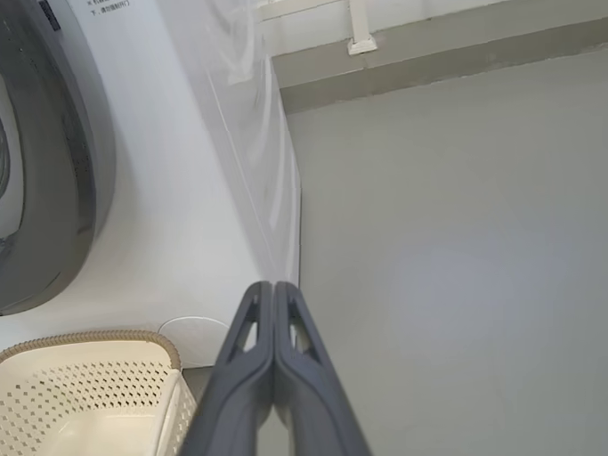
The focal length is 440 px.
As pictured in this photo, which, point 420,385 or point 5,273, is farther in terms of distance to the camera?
point 420,385

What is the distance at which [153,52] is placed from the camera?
11.46 inches

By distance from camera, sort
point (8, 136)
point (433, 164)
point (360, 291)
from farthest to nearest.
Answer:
point (433, 164), point (360, 291), point (8, 136)

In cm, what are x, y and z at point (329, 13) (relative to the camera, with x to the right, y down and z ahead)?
(6.4, -51.8, 104.3)

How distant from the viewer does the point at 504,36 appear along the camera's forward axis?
38.25 inches

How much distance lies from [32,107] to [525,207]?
641mm

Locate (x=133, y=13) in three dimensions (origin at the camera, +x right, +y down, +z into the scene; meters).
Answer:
(-0.113, -0.143, 0.274)

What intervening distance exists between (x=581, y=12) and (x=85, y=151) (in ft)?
3.644

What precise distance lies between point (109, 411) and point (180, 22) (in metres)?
0.482

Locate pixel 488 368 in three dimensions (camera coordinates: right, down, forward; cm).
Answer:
(19.6, 15.0, 48.1)

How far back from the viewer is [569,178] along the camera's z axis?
2.258 ft

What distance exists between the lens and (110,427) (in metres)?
0.536

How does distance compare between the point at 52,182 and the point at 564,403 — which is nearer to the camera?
the point at 52,182

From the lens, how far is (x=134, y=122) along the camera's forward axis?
0.324 metres

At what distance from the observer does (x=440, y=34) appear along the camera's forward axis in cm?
106.0

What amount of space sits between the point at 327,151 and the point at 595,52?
628mm

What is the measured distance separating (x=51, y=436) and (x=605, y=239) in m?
0.762

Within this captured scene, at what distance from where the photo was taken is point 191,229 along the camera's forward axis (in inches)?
15.48

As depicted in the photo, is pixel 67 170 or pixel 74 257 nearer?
pixel 67 170

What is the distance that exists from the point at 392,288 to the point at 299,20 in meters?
0.755

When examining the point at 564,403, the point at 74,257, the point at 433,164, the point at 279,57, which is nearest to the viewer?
the point at 74,257

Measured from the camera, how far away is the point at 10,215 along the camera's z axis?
0.338 metres

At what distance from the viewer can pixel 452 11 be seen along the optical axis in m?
1.117
